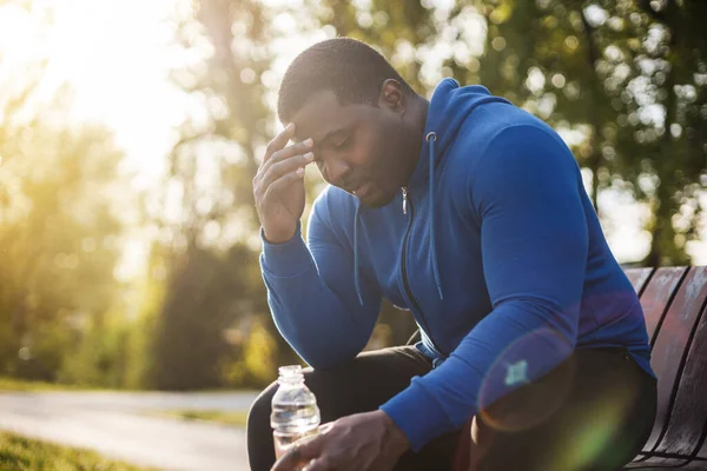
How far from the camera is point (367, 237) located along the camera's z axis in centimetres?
284

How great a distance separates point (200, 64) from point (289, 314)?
13.6 metres

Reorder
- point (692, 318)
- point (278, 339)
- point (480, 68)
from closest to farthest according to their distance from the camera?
1. point (692, 318)
2. point (480, 68)
3. point (278, 339)

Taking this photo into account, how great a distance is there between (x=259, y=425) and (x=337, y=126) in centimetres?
102

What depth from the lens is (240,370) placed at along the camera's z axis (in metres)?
16.6

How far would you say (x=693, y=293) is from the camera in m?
3.21

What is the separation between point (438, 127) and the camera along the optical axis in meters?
2.52

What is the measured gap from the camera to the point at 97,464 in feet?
18.6

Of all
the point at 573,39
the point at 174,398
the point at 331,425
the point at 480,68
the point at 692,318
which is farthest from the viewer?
the point at 174,398

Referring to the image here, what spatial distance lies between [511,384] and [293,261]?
1.02m

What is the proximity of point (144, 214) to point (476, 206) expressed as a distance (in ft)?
50.3

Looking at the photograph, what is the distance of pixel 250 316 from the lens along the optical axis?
16969 mm

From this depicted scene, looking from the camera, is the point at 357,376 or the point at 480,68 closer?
the point at 357,376

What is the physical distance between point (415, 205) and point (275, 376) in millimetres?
13635

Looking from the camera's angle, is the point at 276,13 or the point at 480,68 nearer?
the point at 480,68

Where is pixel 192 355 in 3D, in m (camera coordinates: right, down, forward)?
(-3.22, 2.40, 15.78)

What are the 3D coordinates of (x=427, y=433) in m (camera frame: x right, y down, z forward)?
(0.18, 0.48, 1.90)

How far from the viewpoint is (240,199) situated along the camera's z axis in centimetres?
1638

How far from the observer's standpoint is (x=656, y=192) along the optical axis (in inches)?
304

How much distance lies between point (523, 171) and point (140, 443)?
21.2 ft

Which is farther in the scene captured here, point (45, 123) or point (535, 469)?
point (45, 123)

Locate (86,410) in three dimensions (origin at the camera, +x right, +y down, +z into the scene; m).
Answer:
(-3.60, 2.36, 10.63)

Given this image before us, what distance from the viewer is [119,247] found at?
31.4m
